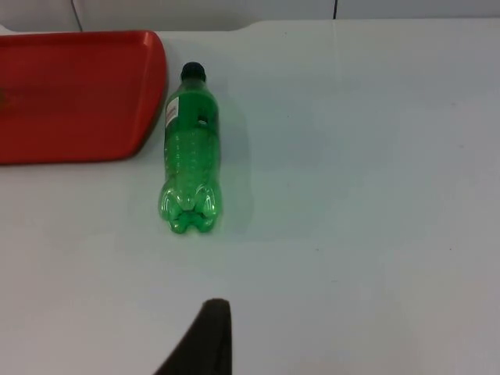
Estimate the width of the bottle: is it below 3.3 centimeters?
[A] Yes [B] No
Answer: [B]
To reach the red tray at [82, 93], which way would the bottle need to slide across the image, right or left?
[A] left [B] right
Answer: [A]
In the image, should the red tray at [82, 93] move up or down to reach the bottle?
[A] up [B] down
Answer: [B]
